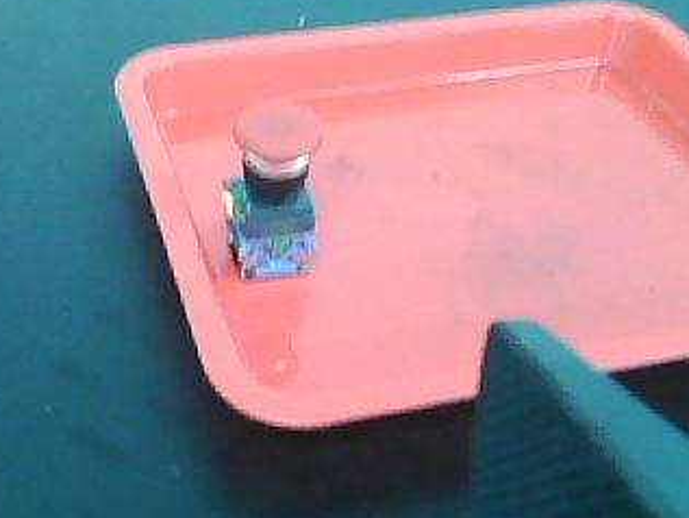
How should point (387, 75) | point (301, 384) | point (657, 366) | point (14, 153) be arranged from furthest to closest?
point (387, 75) > point (14, 153) > point (657, 366) > point (301, 384)

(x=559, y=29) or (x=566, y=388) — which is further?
(x=559, y=29)

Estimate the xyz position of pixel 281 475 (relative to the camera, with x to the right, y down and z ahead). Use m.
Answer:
(-0.024, 0.081, 0.417)

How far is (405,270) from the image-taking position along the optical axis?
50.3 cm

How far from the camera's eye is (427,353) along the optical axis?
0.468m

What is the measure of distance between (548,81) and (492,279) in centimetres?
18.2

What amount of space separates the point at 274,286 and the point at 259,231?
3.0 centimetres

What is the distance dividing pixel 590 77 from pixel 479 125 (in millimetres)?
92

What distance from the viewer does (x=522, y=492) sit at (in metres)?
0.113

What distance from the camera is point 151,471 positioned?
412 millimetres

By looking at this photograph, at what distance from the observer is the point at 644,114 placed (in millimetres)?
621

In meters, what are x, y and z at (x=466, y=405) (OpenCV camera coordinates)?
(0.048, 0.058, 0.451)

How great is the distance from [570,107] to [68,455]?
1.147 feet

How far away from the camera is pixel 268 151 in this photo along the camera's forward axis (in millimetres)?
440

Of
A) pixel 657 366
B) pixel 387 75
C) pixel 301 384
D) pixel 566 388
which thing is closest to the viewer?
pixel 566 388

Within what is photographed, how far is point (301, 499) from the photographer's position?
411 mm

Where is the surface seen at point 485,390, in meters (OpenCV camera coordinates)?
(0.015, 0.014, 0.122)

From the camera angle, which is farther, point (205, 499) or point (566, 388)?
point (205, 499)

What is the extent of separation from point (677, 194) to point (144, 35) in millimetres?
314

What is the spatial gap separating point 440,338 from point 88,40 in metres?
0.298

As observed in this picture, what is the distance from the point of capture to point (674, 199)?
56.3cm

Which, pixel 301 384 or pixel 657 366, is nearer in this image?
pixel 301 384

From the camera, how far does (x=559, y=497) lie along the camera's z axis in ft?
0.339
